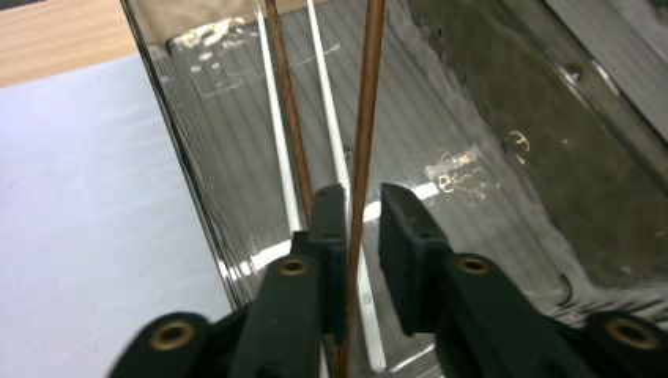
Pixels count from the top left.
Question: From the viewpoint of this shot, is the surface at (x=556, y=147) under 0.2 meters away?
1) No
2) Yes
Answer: 2

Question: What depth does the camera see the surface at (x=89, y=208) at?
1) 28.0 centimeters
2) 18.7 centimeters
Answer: 2

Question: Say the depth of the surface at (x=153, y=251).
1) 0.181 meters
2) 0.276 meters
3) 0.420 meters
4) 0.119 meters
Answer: 1

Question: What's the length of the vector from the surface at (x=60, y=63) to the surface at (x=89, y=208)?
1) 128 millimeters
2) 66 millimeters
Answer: 1

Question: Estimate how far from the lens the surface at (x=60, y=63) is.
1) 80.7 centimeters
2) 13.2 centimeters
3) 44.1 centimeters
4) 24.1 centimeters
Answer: 4

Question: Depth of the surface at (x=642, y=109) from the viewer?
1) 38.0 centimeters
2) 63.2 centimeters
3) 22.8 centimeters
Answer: 3

